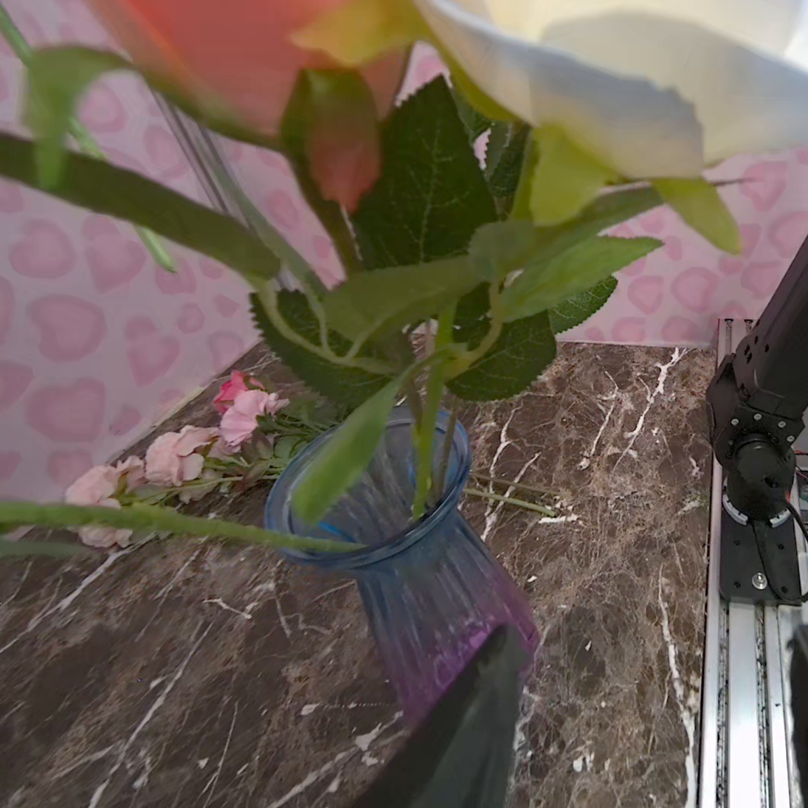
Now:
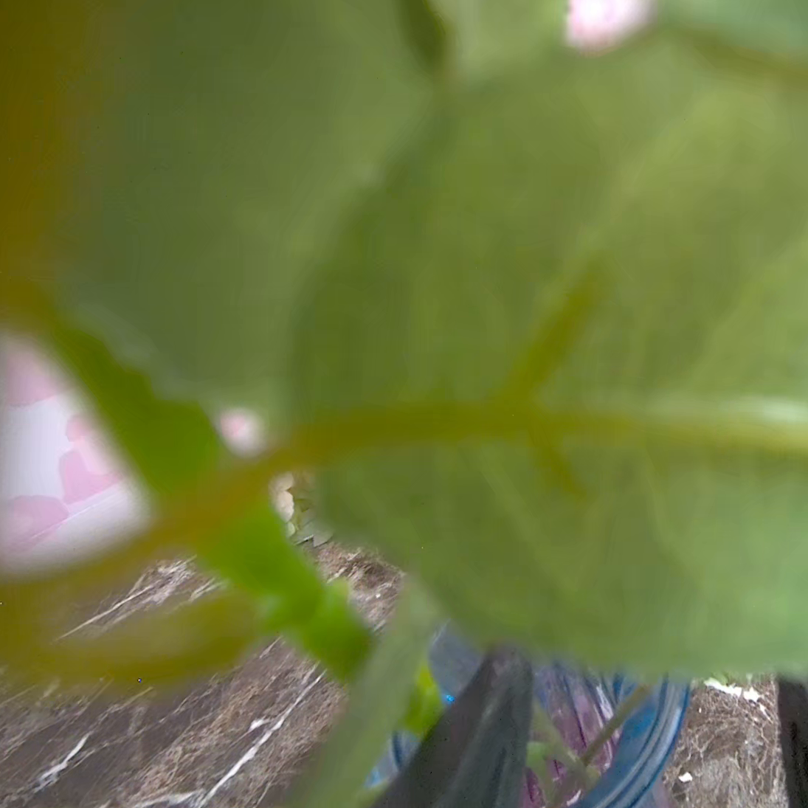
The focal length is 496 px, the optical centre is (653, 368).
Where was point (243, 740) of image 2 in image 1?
[149, 697]
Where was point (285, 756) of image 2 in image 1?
[197, 690]
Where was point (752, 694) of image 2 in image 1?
[573, 517]
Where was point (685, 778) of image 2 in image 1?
[532, 579]
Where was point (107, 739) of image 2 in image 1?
out of view
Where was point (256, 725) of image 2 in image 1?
[157, 684]
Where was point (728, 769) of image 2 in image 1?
[561, 563]
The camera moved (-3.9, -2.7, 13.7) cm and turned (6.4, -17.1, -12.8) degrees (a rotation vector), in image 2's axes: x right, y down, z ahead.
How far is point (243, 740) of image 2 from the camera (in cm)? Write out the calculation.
Match in image 1: (149, 697)
Lens distortion: small, but non-square pixels can throw off triangulation
Depth by eye ≈ 34.0 cm
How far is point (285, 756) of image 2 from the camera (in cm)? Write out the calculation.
Match in image 1: (197, 690)
Lens distortion: small, but non-square pixels can throw off triangulation
Depth by eye ≈ 33.2 cm
